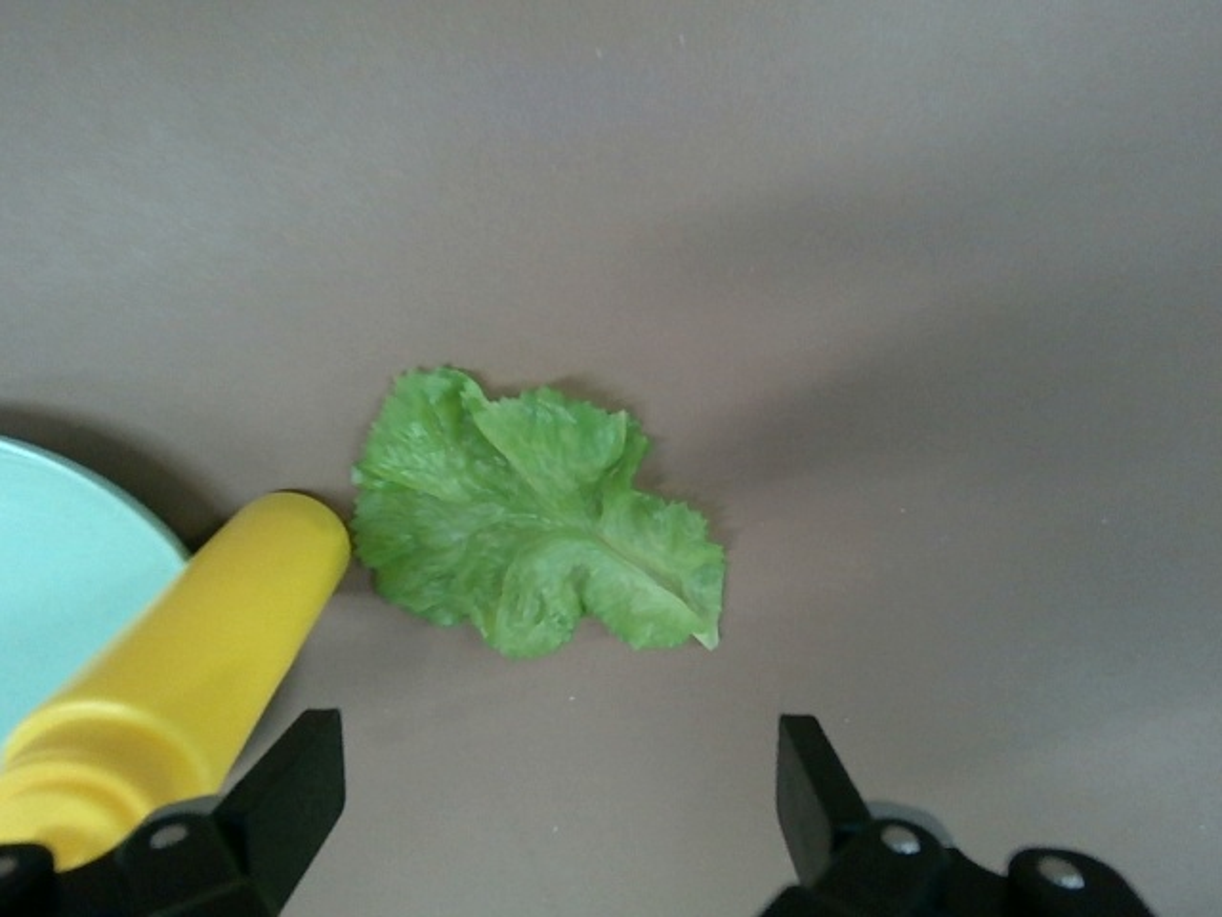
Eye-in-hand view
After rotating the image 180 degrees, would the lettuce leaf be shown lower than the yellow squeeze bottle near 146,734? -> Yes
Which way, right or left in the camera's view, would the yellow squeeze bottle near 146,734 move if kicked on the side turned toward the lettuce leaf? -> Left
To line the yellow squeeze bottle near 146,734 up horizontally with the lettuce leaf in the image, which way should it slide, left or right? -> Right
Would a student be correct in claiming the camera is closer to the lettuce leaf than to the yellow squeeze bottle near 146,734? -> No
If depth is the z coordinate along the optical axis, pointing away from the lens, is the depth of the lettuce leaf lower than that of the yellow squeeze bottle near 146,734? -> No
